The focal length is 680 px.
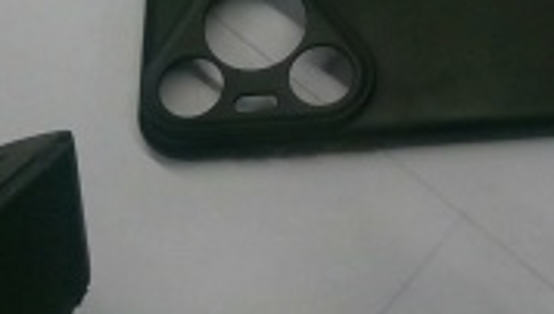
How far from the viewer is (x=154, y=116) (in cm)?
18.7

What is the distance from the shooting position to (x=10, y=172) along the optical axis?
8.3 centimetres

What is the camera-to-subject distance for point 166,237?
187 millimetres

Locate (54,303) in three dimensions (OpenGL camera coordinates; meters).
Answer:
(-0.027, -0.018, -0.089)

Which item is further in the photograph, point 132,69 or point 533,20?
point 132,69

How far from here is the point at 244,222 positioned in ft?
0.60

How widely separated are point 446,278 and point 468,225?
0.01m

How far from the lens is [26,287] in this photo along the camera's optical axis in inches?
3.25

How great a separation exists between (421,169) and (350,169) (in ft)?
0.06

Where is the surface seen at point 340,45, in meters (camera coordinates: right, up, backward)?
(0.018, 0.031, -0.184)

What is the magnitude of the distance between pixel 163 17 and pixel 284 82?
0.04 m

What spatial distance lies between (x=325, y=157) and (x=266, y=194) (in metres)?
0.02

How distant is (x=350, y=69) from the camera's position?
0.613ft

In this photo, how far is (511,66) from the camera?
0.579 ft

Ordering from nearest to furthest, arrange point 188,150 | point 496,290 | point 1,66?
point 496,290
point 188,150
point 1,66

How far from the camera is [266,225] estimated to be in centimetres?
18.3

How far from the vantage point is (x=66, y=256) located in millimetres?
91

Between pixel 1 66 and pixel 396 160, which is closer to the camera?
pixel 396 160

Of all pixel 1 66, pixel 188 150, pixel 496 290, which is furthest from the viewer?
pixel 1 66

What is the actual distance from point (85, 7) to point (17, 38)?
0.89 inches

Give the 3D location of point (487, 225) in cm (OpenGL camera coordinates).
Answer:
(5.5, -1.8, -17.3)

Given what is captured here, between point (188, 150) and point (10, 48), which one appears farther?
point (10, 48)
